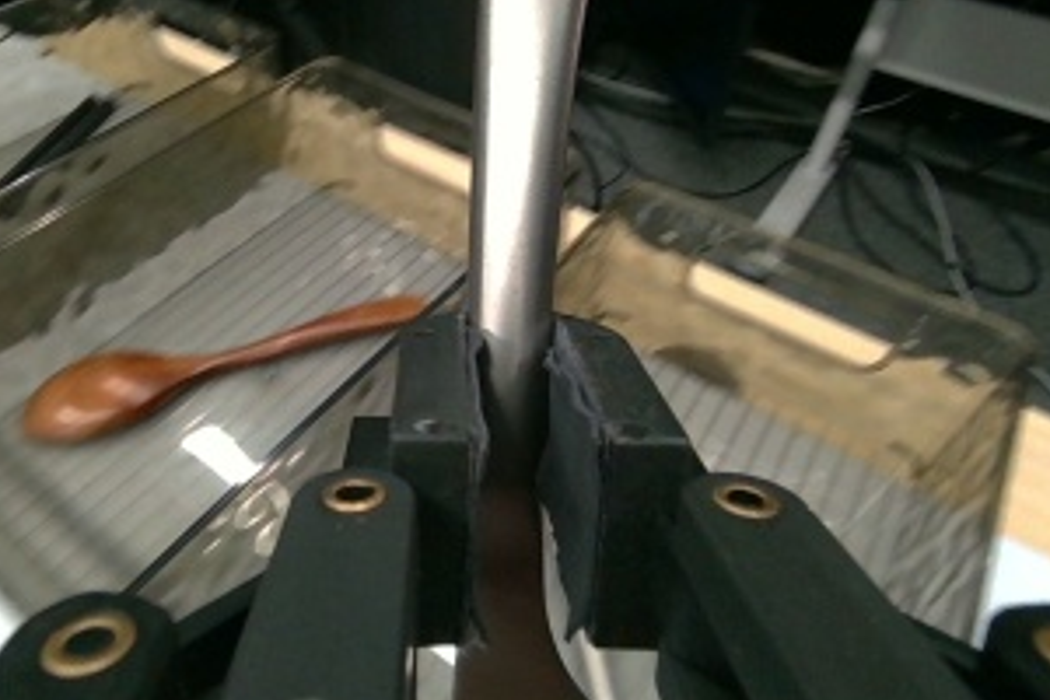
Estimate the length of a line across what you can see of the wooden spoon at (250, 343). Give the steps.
True size: about 16.1 cm
Edges: (25, 419), (387, 298)
Size in the image = sqrt((387 - 25)^2 + (419 - 298)^2) = 382 px
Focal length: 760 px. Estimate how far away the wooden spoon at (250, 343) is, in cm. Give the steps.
Distance from the camera = focal length * true size / size in the image = 760 * 16.1 / 382 = 32.0 cm
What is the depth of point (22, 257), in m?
0.33
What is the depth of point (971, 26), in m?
1.31
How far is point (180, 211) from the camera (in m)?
0.39
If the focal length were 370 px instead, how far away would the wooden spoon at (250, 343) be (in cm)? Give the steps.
Distance from the camera = focal length * true size / size in the image = 370 * 16.1 / 382 = 15.6 cm
